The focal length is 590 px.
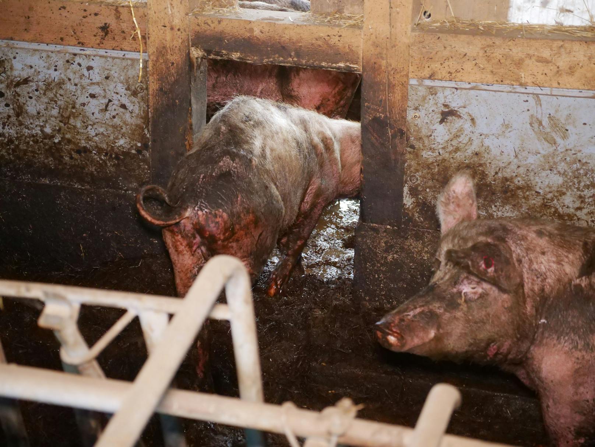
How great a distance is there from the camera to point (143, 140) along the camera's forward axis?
4.43m

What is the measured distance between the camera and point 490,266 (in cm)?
263

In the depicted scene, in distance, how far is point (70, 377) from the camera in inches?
42.6

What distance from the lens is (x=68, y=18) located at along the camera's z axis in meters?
4.15

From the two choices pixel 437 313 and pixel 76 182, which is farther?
pixel 76 182

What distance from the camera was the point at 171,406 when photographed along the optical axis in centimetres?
112

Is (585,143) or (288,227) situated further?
(288,227)

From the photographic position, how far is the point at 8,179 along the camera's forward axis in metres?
4.77

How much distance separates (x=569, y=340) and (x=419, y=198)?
1.70 meters

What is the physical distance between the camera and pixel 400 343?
2598 mm

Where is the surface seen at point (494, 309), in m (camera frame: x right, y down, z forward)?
(0.89, 0.39, 2.69)

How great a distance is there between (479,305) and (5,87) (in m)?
3.81

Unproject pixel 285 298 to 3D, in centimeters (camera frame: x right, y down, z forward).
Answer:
(-9, 57, 452)

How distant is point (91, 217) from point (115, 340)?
4.49 ft

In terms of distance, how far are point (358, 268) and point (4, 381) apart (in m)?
3.55

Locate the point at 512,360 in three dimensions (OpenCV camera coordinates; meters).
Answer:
(1.03, 0.65, 2.84)

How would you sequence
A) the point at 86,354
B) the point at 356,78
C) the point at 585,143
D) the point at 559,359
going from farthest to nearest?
the point at 356,78 > the point at 585,143 > the point at 559,359 > the point at 86,354

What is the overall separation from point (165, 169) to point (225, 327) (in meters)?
1.26

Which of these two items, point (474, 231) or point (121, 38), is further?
point (121, 38)

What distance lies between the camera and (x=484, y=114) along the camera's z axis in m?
3.75

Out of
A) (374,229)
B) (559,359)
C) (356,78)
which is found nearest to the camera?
(559,359)

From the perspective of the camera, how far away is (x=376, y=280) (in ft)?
14.6

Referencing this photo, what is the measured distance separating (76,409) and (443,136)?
3.02 meters
